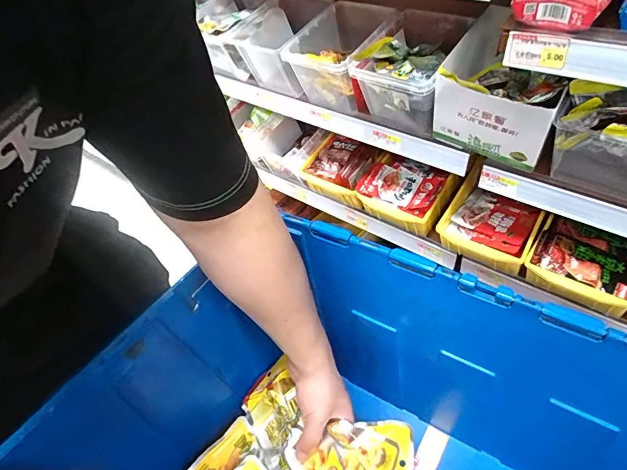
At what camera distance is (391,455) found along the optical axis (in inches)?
17.71

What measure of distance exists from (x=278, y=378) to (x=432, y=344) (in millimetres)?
213

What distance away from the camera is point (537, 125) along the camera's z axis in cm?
48.6

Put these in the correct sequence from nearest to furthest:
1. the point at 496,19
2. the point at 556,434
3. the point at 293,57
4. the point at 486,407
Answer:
the point at 556,434
the point at 486,407
the point at 496,19
the point at 293,57

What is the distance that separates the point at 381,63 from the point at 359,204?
1.071 feet

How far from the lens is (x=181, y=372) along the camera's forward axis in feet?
1.52

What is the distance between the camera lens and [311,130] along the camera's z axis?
42.43 inches

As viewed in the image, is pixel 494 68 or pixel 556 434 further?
pixel 494 68

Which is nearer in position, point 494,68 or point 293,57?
point 494,68

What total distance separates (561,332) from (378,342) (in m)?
0.23

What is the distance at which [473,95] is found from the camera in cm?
51.3

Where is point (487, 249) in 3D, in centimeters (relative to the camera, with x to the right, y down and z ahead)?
(33.5, 2.8, 70.5)

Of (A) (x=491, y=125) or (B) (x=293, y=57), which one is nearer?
(A) (x=491, y=125)

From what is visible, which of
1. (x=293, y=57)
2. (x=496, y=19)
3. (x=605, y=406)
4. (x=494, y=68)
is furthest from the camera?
(x=293, y=57)

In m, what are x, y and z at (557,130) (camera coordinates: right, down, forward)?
(0.339, -0.144, 0.491)

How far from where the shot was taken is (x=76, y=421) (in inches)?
14.98

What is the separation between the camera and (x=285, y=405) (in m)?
0.51

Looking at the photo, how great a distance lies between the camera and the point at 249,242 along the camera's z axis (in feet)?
1.13

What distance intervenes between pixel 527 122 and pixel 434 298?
0.955 feet

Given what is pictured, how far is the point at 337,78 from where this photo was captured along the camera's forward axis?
2.325 feet

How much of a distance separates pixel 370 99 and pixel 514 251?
39.8 cm

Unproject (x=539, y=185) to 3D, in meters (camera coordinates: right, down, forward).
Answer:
(0.364, -0.079, 0.577)

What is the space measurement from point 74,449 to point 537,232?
0.71m
